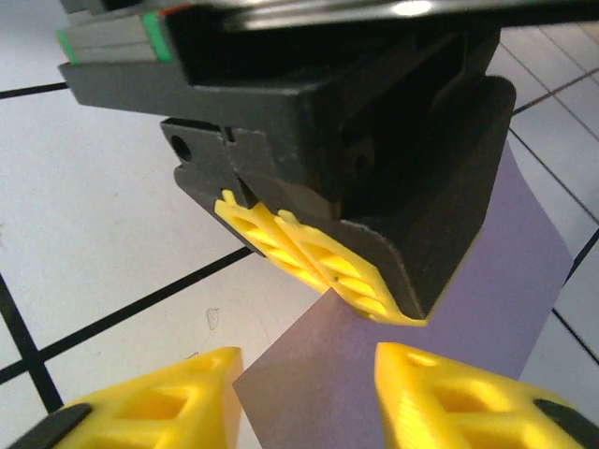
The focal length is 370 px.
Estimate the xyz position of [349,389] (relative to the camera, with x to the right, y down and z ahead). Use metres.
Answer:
(0.018, 0.058, 0.134)

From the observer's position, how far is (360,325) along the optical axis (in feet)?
0.475

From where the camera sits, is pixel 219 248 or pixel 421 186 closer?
pixel 421 186

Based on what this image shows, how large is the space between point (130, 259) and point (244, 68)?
3.79 inches

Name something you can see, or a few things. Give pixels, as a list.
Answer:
- housing [374, 140]

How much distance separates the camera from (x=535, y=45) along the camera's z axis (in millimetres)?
363

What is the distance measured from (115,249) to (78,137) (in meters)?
0.051

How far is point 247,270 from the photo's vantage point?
0.467 ft

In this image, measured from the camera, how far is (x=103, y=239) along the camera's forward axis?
0.129 metres

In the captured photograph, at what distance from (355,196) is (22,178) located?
0.421 feet

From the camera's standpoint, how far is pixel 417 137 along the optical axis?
0.069m

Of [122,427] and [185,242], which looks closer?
[122,427]

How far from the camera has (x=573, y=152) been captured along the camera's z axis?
28.3 centimetres

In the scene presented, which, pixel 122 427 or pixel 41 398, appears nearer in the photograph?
pixel 122 427

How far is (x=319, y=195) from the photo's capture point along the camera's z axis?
0.054 m

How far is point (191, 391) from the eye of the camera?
0.069 m

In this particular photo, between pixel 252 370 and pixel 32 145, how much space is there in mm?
116

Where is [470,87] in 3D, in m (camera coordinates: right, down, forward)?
(0.035, -0.029, 0.076)
